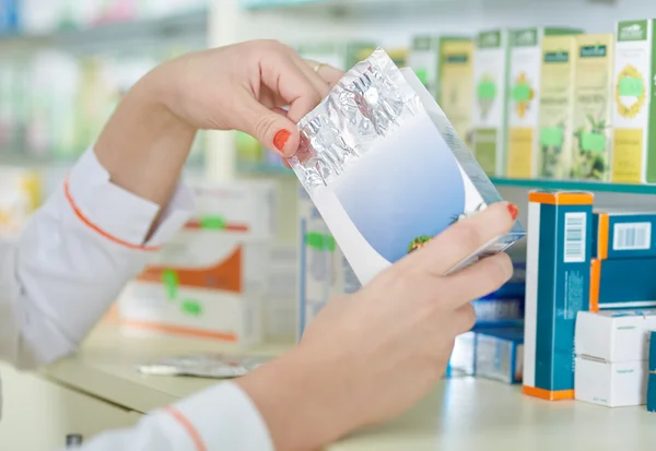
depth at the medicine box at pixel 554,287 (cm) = 111.1
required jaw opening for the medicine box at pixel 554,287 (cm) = 4.3
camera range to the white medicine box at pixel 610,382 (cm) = 108.7
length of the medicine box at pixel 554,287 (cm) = 14.7
